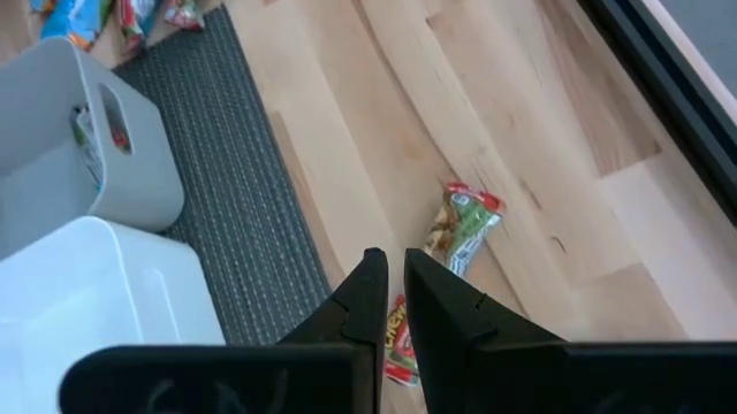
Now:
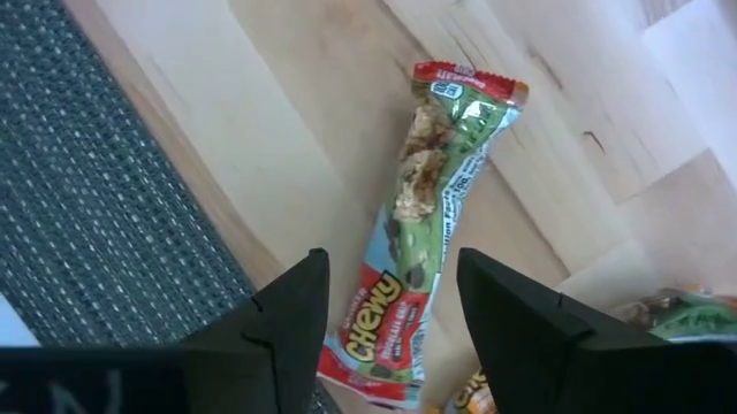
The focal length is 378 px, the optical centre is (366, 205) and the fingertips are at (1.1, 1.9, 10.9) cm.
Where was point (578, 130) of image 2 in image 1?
[548, 235]
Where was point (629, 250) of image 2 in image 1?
[577, 320]
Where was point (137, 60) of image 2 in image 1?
[300, 162]
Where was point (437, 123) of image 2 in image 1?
[450, 217]
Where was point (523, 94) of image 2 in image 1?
[505, 208]
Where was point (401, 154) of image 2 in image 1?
[428, 230]
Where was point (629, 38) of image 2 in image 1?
[588, 184]
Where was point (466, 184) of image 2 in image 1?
[468, 256]
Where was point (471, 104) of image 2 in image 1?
[473, 209]
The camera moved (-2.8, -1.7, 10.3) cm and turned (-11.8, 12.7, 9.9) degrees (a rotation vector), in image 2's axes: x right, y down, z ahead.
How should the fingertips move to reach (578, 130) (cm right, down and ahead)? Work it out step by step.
Same point in image 1: (548, 235)
Lens distortion: small
Corrected for the turn = (548, 235) rotated by (11.8, -12.7, -9.9) degrees = (451, 135)
Parallax in x = 451 - 578 = -127 px
Pixels from centre = 451 - 366 = 85 px
Depth = (focal length * move right - pixels from centre * move ahead) / parallax = (378 * (-2.8) - 85 * 10.3) / (-127) = (-1058.4 - 875.5) / (-127) = -1933.9 / (-127) = 15.2 cm
Right of the camera = (x - centre x) * depth / focal length = (578 - 366) * 15.2 / 378 = 8.5 cm
Down from the camera = (y - centre y) * depth / focal length = (130 - 205) * 15.2 / 378 = -3.0 cm
From the fingertips = (right, down, depth) - fingertips = (8.5, -3.0, 15.2) - (1.1, 1.9, 10.9) = (7.4, -4.9, 4.3) cm
Between the fingers? no
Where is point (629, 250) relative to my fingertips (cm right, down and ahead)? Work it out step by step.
Same point in image 1: (577, 320)
Lens distortion: small
Corrected for the turn = (577, 320) rotated by (11.8, -12.7, -9.9) degrees = (481, 206)
Parallax in x = 481 - 629 = -148 px
Pixels from centre = 481 - 366 = 115 px
Depth = (focal length * move right - pixels from centre * move ahead) / parallax = (378 * (-2.8) - 115 * 10.3) / (-148) = (-1058.4 - 1184.5) / (-148) = -2242.9 / (-148) = 15.2 cm
Right of the camera = (x - centre x) * depth / focal length = (629 - 366) * 15.2 / 378 = 10.6 cm
Down from the camera = (y - centre y) * depth / focal length = (250 - 205) * 15.2 / 378 = 1.8 cm
From the fingertips = (right, down, depth) - fingertips = (10.6, 1.8, 15.2) - (1.1, 1.9, 10.9) = (9.5, -0.1, 4.3) cm
Between the fingers? no
